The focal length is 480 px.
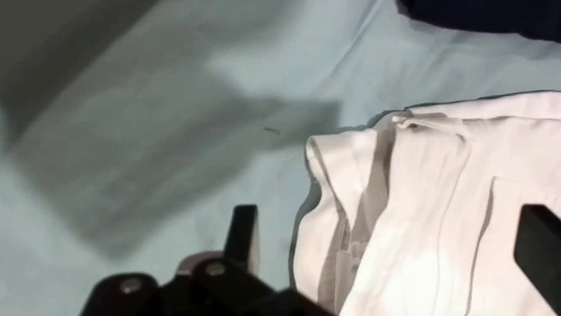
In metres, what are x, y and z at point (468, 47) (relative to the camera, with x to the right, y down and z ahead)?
(0.151, -0.089, 0.382)

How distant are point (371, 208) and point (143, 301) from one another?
0.298m

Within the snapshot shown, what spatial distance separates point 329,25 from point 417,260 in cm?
20.4

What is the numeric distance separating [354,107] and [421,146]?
6.2cm

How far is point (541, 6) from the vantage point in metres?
0.341

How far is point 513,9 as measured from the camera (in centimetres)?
34.0

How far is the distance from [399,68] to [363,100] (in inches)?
1.50

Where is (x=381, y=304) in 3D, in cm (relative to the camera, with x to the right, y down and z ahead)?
(8.5, 12.3, 39.2)

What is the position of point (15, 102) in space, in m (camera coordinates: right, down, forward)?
(-0.200, -0.042, 0.373)

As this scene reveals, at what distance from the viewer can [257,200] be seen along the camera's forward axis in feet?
1.276

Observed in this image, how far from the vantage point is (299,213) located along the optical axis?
1.284 ft

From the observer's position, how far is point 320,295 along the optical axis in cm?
39.3

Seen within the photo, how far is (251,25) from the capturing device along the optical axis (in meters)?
0.376

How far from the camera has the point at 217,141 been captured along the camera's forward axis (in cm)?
38.3

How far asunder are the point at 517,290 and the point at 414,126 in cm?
16.8

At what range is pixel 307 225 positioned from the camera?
38.9 centimetres

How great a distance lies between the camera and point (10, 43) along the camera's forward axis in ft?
1.208

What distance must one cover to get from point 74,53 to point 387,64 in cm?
24.1
